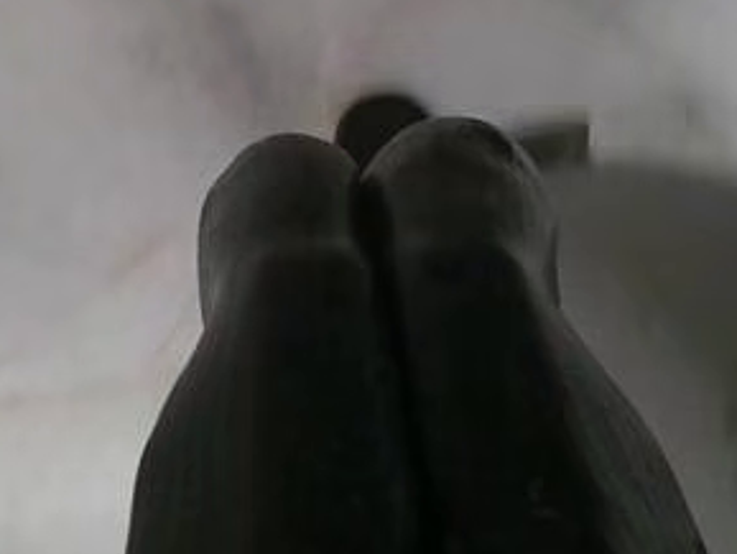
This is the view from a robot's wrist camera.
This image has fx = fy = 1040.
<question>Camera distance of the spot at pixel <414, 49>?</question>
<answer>59.9 cm</answer>
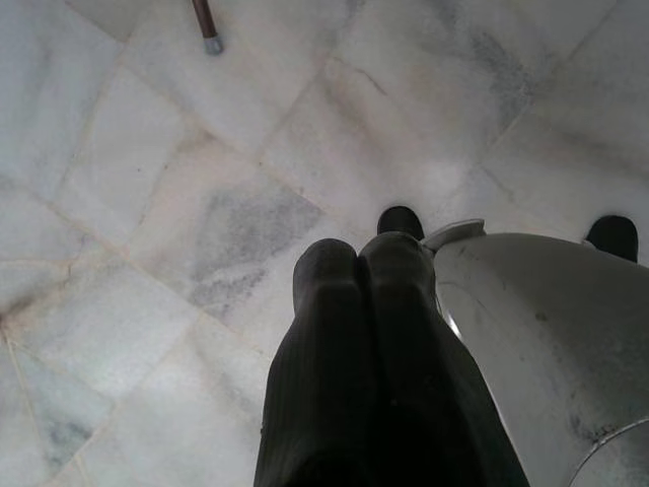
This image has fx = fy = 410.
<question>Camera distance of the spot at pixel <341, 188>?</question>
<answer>61.4 cm</answer>
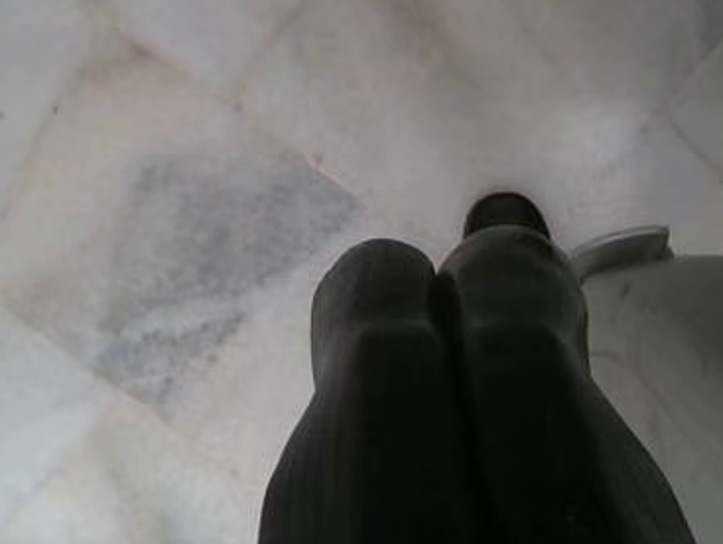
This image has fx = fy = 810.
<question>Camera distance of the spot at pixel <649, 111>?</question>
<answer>59.2 cm</answer>
